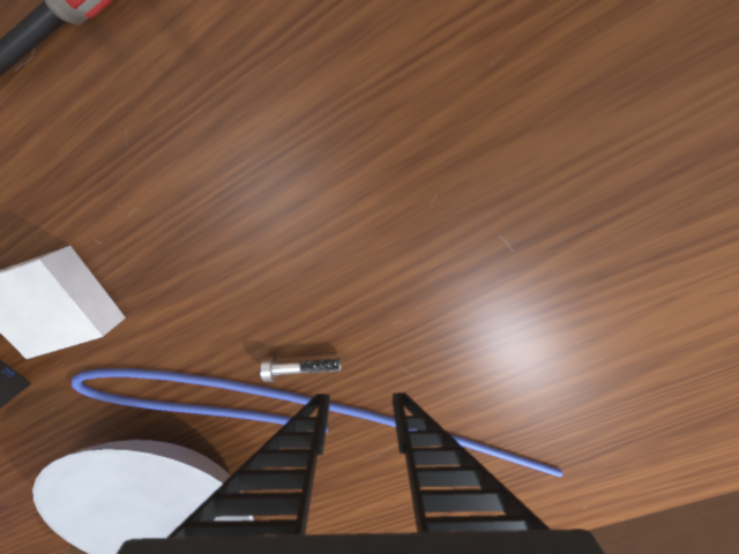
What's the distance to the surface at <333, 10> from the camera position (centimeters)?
Roughly 16 centimeters.
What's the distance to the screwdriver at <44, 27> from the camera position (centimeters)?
Roughly 15 centimeters.
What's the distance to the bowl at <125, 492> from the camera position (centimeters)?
Roughly 32 centimeters.
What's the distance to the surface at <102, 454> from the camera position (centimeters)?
Roughly 29 centimeters.
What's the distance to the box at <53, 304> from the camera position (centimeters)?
Roughly 21 centimeters.
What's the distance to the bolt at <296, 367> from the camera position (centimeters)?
Roughly 24 centimeters.
